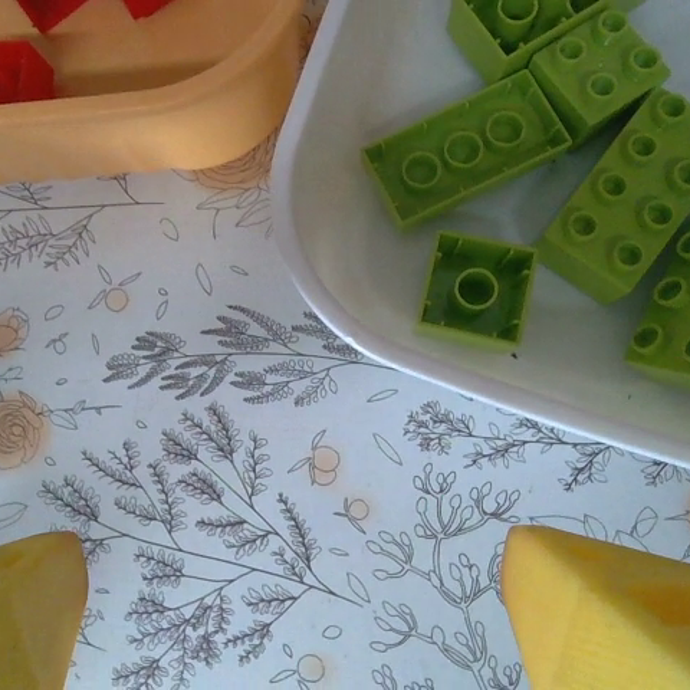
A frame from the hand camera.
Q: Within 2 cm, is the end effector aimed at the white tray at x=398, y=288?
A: nope
